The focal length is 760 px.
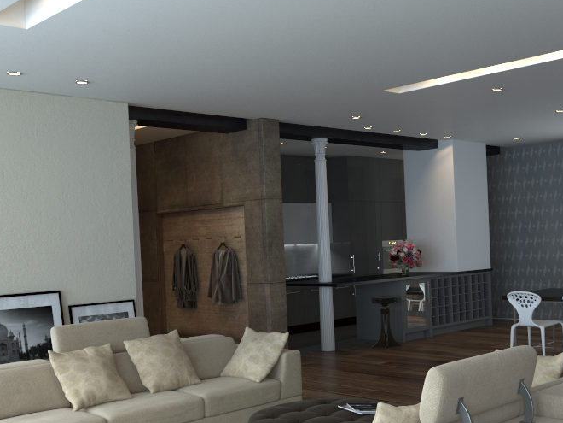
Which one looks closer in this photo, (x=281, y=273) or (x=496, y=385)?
(x=496, y=385)

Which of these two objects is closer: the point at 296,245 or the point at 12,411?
the point at 12,411

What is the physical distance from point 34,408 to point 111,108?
344 centimetres

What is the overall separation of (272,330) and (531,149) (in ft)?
20.3

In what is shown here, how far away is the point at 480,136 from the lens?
11430mm

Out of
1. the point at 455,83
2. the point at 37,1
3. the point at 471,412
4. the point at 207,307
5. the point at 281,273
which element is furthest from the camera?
the point at 207,307

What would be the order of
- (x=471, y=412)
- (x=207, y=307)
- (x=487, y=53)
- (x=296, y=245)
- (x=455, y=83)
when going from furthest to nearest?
(x=296, y=245) > (x=207, y=307) > (x=455, y=83) > (x=487, y=53) > (x=471, y=412)

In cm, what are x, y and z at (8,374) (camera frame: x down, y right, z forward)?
(114, -190, 536)

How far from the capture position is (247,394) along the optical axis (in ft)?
19.4

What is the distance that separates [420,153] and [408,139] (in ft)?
2.71

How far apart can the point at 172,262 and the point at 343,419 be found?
628 centimetres

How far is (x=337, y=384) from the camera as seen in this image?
7765mm

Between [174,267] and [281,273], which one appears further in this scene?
[174,267]

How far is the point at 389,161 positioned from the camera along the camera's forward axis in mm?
14131

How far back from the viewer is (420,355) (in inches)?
370

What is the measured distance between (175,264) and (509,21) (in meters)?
6.40

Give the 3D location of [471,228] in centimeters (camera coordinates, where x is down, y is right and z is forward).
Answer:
(27, 303, 1191)

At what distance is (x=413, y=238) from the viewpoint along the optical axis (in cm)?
1226

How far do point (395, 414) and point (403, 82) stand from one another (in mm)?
4707

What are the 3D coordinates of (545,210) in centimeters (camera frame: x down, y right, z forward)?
(-2, 443, 1244)

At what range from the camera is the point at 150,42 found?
5666mm

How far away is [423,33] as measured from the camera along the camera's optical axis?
18.4 feet

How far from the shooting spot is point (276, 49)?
19.6ft
